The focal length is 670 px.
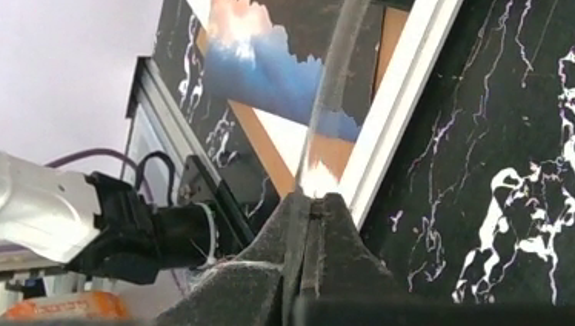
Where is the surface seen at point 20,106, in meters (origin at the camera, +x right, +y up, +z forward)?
(-0.331, 0.071, 0.860)

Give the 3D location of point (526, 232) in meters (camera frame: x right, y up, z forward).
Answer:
(0.126, -0.037, 0.344)

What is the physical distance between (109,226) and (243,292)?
20.42 inches

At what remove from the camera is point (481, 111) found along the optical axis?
37.0cm

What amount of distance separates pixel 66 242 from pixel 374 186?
0.281m

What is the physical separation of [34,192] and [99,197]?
6.4 cm

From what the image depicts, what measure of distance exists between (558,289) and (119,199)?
406 mm

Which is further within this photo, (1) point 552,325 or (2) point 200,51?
(2) point 200,51

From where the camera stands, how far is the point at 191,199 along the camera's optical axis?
74.4 centimetres

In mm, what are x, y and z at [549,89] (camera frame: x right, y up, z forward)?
(134, 37, 328)

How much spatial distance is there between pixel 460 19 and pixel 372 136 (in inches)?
3.55

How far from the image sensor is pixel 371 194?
1.428 feet

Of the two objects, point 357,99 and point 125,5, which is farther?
point 125,5

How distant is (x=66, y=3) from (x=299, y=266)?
77.7cm

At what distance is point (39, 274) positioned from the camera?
3.436ft

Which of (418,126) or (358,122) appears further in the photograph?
(358,122)

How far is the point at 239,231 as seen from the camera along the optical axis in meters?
0.647

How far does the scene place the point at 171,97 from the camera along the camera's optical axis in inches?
31.60

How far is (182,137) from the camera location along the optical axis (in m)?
0.775

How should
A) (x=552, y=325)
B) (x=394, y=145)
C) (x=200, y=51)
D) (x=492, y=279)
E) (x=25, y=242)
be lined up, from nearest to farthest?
(x=552, y=325) → (x=492, y=279) → (x=394, y=145) → (x=25, y=242) → (x=200, y=51)

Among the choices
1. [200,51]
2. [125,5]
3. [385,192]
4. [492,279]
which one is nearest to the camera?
[492,279]

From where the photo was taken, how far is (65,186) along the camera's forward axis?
572mm

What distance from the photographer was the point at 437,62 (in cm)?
40.1
